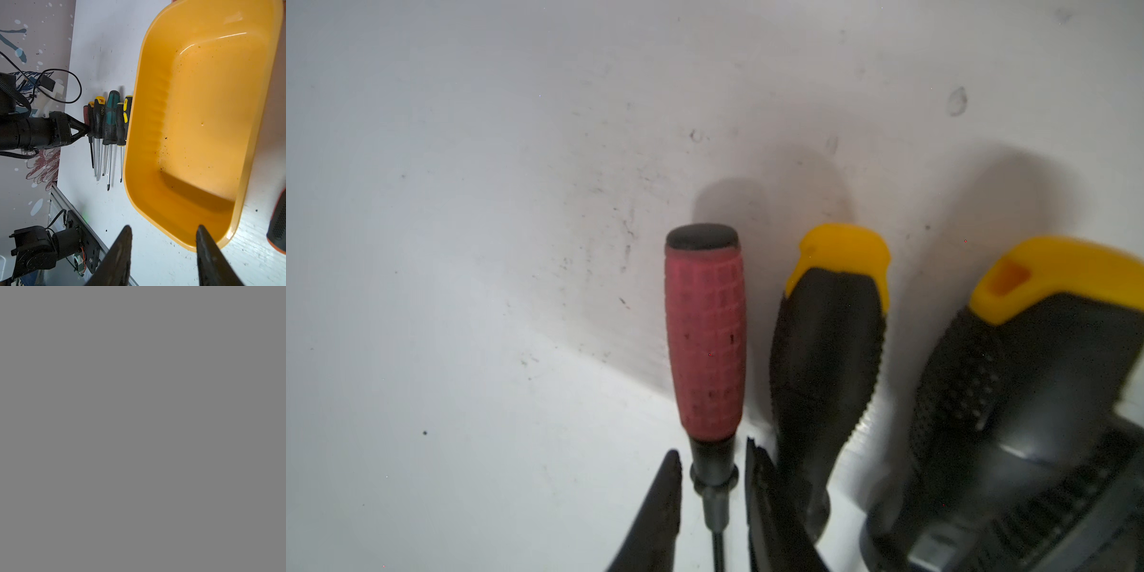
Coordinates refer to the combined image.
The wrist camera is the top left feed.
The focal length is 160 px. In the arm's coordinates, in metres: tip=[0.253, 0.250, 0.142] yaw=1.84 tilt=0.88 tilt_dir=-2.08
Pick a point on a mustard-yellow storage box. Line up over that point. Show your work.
Mustard-yellow storage box: at (204, 124)
Where the gripper would land: (233, 197)
Offset right in the picture ≈ -0.032 m
Offset up in the picture ≈ 0.088 m
Picture right, in the arm's axes = (cos(yaw), sin(yaw)) = (cos(1.84), sin(1.84)) = (-0.266, 0.964)
Picture up, in the arm's axes = (-sin(yaw), cos(yaw)) = (-0.964, -0.266)
Move = offset right · picture right + offset up · picture up = -0.032 · (-0.266, 0.964) + 0.088 · (-0.964, -0.266) = (-0.076, -0.054) m
Goal = tip + move = (0.253, 0.250) + (-0.076, -0.054) = (0.177, 0.196) m
Distance to move = √((-0.076)² + (-0.054)²) = 0.093 m
Already lined up (within 0.02 m)? 0.093 ≥ 0.02, so no
